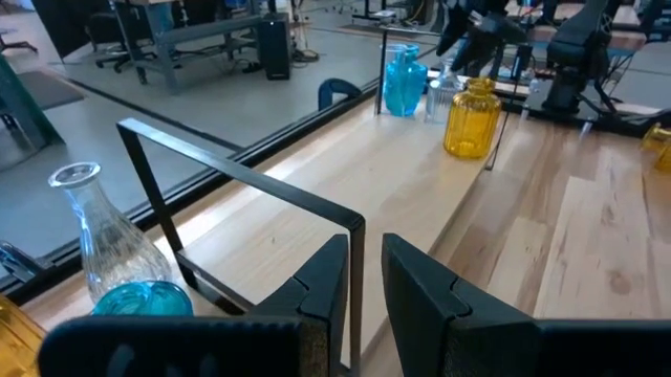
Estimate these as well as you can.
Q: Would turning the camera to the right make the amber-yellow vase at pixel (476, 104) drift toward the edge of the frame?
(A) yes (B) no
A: (B) no
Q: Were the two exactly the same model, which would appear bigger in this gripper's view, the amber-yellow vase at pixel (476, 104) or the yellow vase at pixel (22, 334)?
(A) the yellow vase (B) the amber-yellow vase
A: (A) the yellow vase
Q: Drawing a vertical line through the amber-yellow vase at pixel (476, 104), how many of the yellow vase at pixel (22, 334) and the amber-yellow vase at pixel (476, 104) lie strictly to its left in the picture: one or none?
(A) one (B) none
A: (A) one
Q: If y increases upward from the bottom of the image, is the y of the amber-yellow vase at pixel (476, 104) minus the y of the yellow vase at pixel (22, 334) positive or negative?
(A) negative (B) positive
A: (B) positive
